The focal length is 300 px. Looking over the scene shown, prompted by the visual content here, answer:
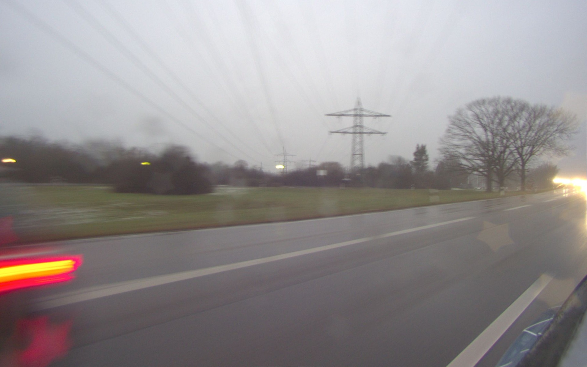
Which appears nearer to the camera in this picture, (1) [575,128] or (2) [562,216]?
(2) [562,216]

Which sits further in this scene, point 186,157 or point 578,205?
point 186,157

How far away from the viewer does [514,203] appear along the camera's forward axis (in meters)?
21.5

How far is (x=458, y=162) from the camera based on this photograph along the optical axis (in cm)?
5312

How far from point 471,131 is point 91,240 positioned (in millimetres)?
55405

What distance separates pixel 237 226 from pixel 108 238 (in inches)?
152

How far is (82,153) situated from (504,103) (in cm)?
7285

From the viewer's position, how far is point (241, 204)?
3332 cm

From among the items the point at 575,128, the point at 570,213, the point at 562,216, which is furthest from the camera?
the point at 575,128

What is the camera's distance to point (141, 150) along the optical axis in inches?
1652

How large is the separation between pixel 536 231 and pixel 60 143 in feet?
206

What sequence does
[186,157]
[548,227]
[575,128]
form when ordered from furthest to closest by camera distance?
[575,128] → [186,157] → [548,227]

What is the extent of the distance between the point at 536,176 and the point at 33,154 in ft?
274

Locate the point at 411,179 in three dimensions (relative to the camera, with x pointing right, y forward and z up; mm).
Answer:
(30585, 76160, 76)

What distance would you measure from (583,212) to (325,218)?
13.4 metres

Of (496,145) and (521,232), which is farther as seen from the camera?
(496,145)

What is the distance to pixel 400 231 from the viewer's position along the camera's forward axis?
949cm

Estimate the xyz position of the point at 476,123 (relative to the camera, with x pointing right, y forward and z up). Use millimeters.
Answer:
(28938, 46984, 8495)

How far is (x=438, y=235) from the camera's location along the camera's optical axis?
8706 mm

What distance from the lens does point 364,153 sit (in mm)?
70996

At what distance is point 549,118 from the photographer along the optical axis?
47.5m

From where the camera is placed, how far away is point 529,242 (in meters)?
7.55

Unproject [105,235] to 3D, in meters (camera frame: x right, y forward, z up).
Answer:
(-5.37, 8.88, -1.56)
